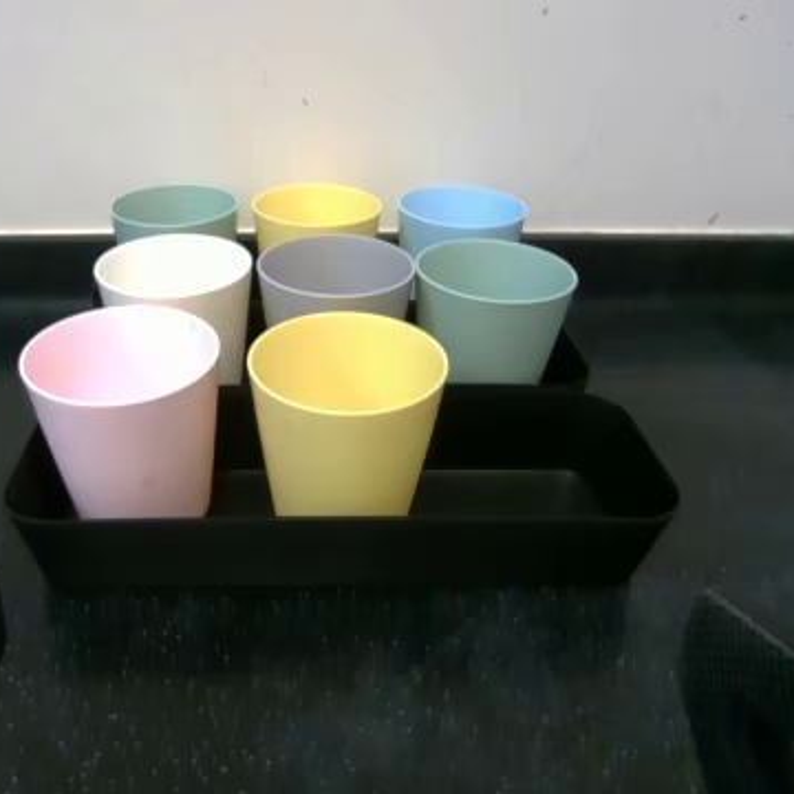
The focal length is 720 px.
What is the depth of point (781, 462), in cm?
36.2
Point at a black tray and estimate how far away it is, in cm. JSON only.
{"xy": [548, 492], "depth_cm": 33.9}
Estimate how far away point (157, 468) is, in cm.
26.7
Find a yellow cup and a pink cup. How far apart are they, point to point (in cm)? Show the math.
Yellow cup: at (347, 367), depth ≈ 29.7 cm
Pink cup: at (122, 362), depth ≈ 30.6 cm
Offset across the image ≈ 9.6 cm
Depth offset = 30.6 - 29.7 = 0.9 cm
Distance = √(offset across the image² + depth offset²) = √(9.6² + 0.9²) = 9.6 cm
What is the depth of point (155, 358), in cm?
30.5
